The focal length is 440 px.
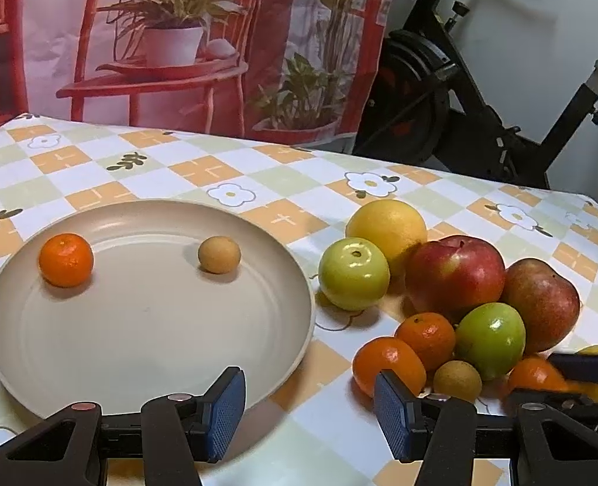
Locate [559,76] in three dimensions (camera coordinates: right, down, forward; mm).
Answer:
(863, -572, 1203)

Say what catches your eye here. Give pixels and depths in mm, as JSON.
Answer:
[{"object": "beige plate", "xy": [24, 348], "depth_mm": 205}]

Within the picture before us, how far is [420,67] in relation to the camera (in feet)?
4.18

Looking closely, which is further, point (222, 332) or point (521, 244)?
point (521, 244)

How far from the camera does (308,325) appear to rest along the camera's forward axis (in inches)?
9.32

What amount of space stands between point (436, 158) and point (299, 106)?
52.7cm

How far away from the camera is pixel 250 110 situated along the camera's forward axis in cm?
106.6

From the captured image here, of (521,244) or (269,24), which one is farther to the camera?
(269,24)

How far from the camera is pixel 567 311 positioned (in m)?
0.25

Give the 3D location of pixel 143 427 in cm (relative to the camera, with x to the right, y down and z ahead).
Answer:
(-3.5, 4.0, 8.7)

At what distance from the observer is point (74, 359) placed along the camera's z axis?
212 mm

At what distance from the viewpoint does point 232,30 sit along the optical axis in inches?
35.10

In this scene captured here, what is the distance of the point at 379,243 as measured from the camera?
30.0 cm

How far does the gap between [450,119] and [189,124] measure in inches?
32.19

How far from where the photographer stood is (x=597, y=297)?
0.36 meters

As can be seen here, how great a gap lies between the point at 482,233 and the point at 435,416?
352mm

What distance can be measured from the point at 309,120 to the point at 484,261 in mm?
1039

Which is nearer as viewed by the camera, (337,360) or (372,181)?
(337,360)
